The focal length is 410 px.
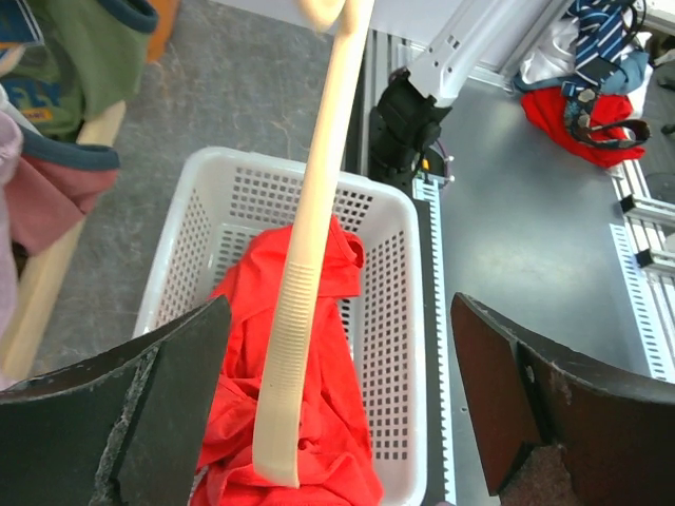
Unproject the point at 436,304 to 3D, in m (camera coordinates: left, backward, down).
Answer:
(-0.125, -0.558, 0.067)

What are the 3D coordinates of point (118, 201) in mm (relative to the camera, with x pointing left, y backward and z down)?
(274, -499, -64)

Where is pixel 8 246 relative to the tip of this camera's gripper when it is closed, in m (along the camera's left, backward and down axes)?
(0.239, -0.144, -0.025)

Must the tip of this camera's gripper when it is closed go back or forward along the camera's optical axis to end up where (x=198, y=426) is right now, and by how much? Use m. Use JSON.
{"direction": "back", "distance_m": 0.030}

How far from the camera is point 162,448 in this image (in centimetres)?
9.6

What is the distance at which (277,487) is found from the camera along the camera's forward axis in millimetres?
298

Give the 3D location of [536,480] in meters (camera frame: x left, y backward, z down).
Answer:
(-0.040, -0.084, 0.046)

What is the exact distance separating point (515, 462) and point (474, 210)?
0.597m

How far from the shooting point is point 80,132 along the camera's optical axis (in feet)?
1.545

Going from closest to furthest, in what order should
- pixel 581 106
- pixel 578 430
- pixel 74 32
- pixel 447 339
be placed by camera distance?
pixel 578 430, pixel 74 32, pixel 447 339, pixel 581 106

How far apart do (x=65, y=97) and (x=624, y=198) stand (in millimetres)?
893

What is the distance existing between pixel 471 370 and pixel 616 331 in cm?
63.7

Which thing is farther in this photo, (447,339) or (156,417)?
(447,339)

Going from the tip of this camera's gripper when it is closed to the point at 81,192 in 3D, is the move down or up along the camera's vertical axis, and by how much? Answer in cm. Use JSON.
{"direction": "up", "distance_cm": 7.1}

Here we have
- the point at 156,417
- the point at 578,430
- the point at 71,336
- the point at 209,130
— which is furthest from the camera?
the point at 209,130

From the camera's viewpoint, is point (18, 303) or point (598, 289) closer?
point (18, 303)

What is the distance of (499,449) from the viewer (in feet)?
0.342

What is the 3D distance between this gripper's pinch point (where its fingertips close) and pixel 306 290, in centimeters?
2.2

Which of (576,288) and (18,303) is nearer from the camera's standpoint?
(18,303)

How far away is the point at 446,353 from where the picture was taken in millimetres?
531

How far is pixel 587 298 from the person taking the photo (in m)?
0.641

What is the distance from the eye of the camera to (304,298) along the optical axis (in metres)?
0.131

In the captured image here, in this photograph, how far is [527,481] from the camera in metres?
0.088

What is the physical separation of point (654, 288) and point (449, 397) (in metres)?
0.457

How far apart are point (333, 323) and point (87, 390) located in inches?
16.50

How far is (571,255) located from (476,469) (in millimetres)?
384

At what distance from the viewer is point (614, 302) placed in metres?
0.655
